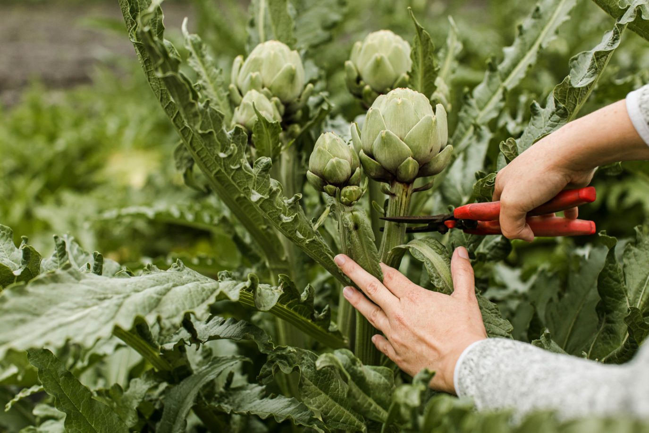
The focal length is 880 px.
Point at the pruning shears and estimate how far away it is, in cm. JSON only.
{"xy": [492, 216], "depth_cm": 82.4}
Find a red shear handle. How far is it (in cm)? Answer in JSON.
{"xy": [543, 209], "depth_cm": 81.7}
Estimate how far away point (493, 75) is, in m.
1.01
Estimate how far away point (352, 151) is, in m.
0.81
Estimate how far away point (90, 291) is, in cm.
71.9
